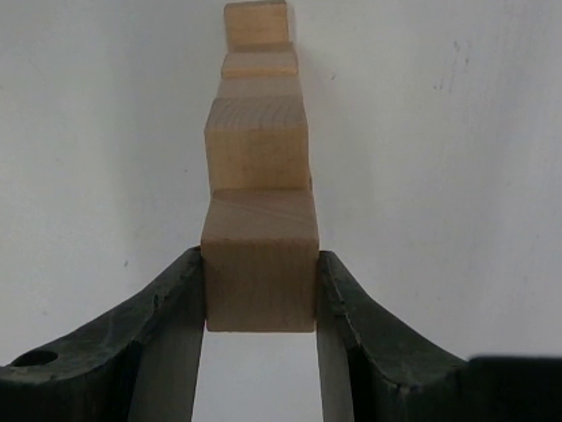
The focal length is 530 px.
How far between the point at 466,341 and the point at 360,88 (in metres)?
0.199

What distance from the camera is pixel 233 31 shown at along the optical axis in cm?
25.3

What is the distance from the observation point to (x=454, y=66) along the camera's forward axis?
27.8cm

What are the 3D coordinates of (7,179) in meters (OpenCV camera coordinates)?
(-0.156, -0.018, 0.300)

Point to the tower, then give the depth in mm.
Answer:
[259,131], 149 mm

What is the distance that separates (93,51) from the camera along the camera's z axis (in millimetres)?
267

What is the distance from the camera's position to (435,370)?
70 mm

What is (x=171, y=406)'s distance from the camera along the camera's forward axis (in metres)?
0.101

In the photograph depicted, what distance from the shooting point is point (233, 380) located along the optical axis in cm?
37.9

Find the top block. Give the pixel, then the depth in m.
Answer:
[259,264], 0.136 m

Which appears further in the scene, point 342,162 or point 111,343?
point 342,162

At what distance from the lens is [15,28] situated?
10.25 inches

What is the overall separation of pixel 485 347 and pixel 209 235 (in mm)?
300

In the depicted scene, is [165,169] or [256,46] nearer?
[256,46]

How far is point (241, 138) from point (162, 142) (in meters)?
0.153

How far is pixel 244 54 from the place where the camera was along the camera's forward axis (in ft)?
0.727

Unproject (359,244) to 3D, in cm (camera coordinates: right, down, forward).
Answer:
(4.8, 2.1, 32.8)

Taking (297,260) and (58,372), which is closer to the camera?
(58,372)

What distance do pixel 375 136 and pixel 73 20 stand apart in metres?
0.169
